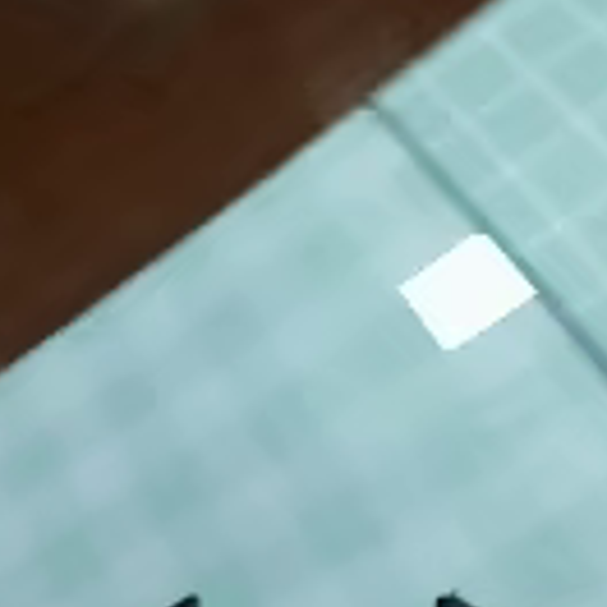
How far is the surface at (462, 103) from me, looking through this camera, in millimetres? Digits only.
662

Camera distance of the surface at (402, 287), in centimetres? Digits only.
61.1

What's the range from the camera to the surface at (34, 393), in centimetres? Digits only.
68.2

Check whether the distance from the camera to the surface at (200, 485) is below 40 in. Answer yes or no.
yes

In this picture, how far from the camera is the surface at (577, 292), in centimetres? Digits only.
56.7

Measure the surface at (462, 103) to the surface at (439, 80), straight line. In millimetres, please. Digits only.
28

